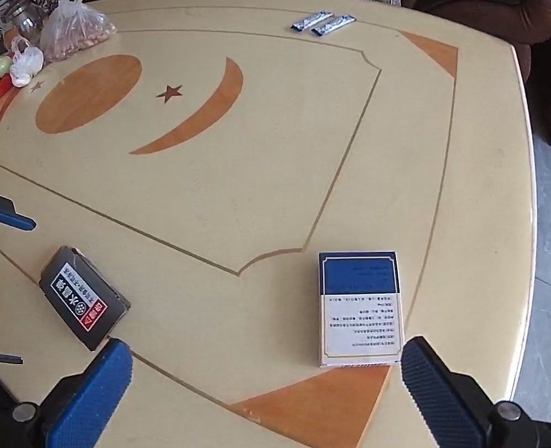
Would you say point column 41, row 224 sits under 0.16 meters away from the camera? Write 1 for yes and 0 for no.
0
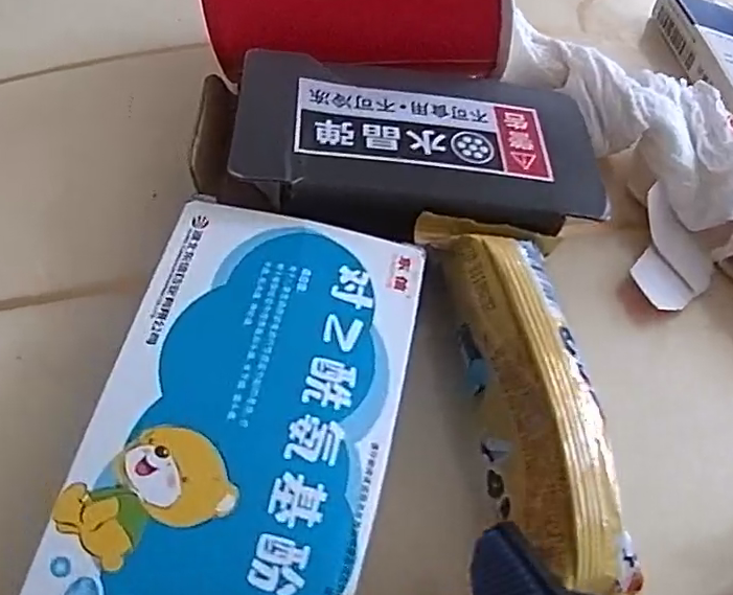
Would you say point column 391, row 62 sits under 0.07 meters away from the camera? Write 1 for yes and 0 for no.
0
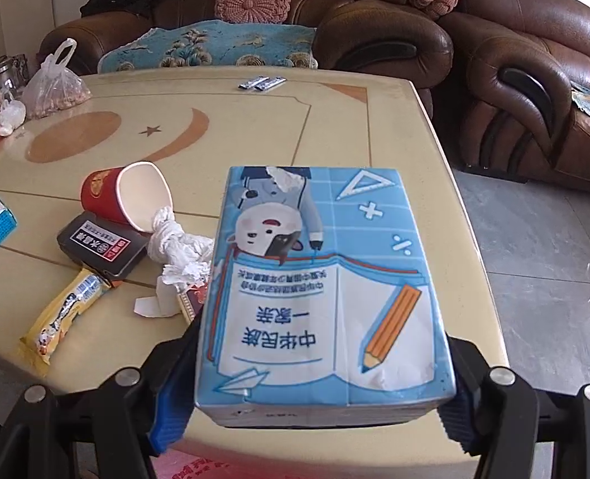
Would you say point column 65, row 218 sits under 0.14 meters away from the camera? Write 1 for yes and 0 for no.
0
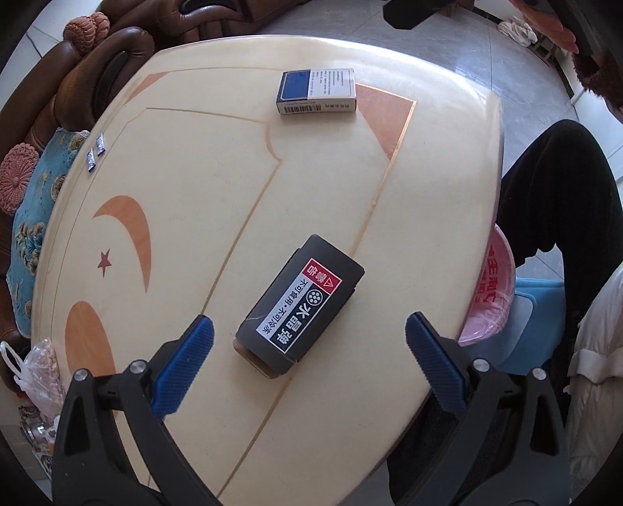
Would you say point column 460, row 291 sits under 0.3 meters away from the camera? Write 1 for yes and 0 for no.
1
